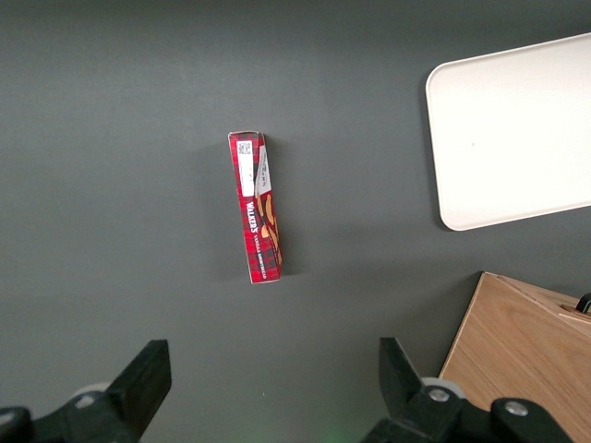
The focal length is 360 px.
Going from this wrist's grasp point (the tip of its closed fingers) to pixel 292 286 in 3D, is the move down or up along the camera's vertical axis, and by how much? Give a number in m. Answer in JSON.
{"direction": "down", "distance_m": 0.052}

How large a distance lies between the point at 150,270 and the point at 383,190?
41.9cm

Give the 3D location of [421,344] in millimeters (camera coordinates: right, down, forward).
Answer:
(224, 215, 647)

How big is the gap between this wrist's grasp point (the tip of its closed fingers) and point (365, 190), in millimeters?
457

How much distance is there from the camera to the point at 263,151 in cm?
53.4

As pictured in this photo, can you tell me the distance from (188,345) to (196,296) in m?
0.10

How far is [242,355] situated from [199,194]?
0.986 feet

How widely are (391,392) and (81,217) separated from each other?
61.8 centimetres

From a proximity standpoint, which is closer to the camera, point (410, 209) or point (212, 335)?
point (410, 209)

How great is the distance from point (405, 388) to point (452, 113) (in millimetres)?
547

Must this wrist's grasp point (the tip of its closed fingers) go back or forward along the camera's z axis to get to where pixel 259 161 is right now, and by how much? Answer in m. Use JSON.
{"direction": "forward", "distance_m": 0.327}

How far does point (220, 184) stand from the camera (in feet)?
1.92

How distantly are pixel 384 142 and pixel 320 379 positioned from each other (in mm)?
438

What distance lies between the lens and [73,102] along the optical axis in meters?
0.56

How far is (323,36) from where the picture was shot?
542 mm

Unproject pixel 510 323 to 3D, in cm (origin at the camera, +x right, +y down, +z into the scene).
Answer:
(31.2, 14.3, 52.4)

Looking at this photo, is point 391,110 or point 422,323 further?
point 422,323

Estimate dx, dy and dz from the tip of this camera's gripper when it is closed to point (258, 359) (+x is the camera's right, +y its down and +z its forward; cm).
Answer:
(-6.1, 19.0, 48.7)

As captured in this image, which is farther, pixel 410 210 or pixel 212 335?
pixel 212 335

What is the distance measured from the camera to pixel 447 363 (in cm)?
64.2

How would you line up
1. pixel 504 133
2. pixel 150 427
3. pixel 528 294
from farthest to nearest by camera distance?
pixel 150 427, pixel 504 133, pixel 528 294

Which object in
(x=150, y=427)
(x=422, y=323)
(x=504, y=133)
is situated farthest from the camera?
(x=150, y=427)

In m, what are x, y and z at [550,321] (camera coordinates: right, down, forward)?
(0.323, 0.122, 0.455)

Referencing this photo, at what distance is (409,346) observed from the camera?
0.65 meters

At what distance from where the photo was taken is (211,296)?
24.63 inches

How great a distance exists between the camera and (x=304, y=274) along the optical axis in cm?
61.8

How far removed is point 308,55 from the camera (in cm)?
54.7
